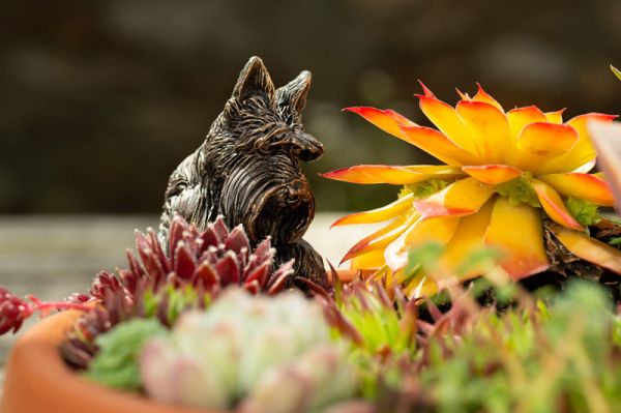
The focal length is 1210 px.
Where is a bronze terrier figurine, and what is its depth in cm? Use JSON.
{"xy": [255, 171], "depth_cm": 40.4}
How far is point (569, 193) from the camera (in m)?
0.401
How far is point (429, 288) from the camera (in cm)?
39.6
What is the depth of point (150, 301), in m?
0.334
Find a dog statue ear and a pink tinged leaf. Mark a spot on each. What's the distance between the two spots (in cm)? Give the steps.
Dog statue ear: pixel (254, 82), depth: about 41.1 cm
Pink tinged leaf: pixel (379, 174), depth: about 41.8 cm
Difference across the image: about 5.3 cm
Depth difference = 41.8 - 41.1 = 0.7 cm
Straight-line distance = sqrt(difference across the image^2 + depth difference^2) = sqrt(5.3^2 + 0.7^2) = 5.3 cm
